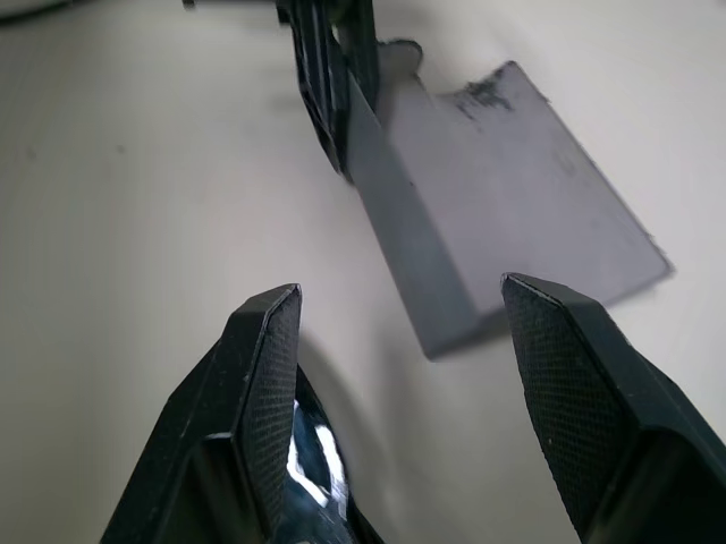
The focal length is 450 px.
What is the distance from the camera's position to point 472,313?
0.152 metres

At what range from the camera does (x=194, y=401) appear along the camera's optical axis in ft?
0.207

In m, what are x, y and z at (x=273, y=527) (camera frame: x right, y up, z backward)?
(-0.014, -0.042, -0.073)

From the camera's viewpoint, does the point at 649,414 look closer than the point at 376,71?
Yes

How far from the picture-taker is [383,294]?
0.612ft

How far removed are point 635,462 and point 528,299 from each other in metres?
0.036

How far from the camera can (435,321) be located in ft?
0.543

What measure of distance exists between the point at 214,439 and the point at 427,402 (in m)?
0.118

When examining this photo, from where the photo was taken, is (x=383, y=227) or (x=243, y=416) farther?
(x=383, y=227)

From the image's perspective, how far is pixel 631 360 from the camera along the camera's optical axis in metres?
0.064

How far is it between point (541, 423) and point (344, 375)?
0.307ft

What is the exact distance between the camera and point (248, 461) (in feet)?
0.205

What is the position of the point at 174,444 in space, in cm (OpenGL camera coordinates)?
(-2.4, -2.3, -5.8)

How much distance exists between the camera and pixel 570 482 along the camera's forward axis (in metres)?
0.072

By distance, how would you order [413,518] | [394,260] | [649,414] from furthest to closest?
[394,260], [413,518], [649,414]

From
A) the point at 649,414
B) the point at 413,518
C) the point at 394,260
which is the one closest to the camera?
the point at 649,414

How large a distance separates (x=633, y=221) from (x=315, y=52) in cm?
13.8

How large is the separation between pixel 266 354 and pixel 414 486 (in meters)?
0.102

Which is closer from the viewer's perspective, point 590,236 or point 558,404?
point 558,404

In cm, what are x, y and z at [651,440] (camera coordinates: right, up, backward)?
(3.8, -2.2, -5.7)

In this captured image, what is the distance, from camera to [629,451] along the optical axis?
0.058 metres

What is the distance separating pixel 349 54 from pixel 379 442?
5.94 inches

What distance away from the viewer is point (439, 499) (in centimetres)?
14.5
